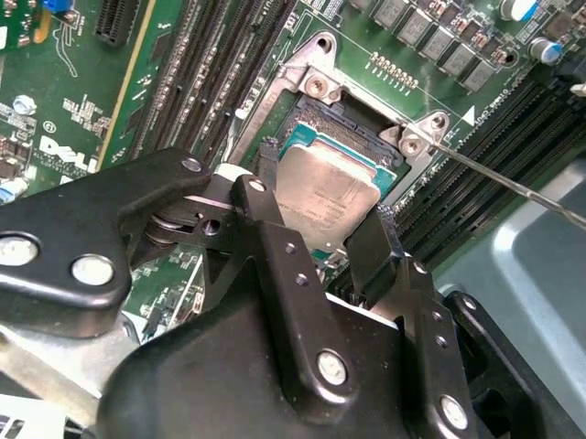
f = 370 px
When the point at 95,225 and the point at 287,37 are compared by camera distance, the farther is the point at 287,37.
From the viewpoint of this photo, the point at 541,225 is 0.163 m away.
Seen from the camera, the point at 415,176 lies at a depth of 0.160 m.
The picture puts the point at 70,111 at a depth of 0.150 m.
